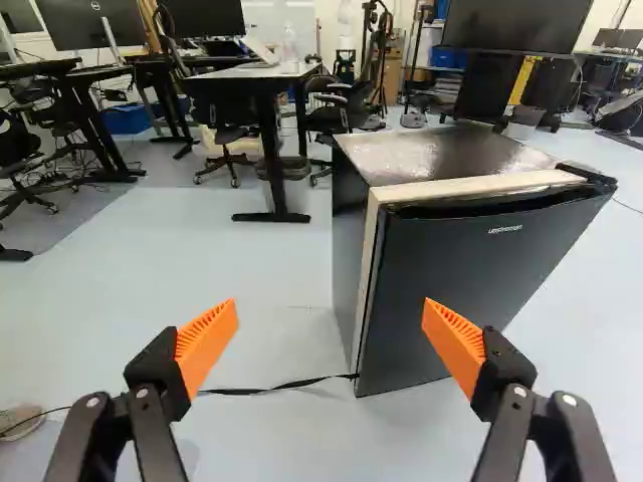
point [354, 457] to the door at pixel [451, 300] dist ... 59 cm
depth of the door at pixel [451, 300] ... 55 cm
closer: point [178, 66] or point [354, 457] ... Point [354, 457]
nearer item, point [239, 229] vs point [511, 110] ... Point [239, 229]
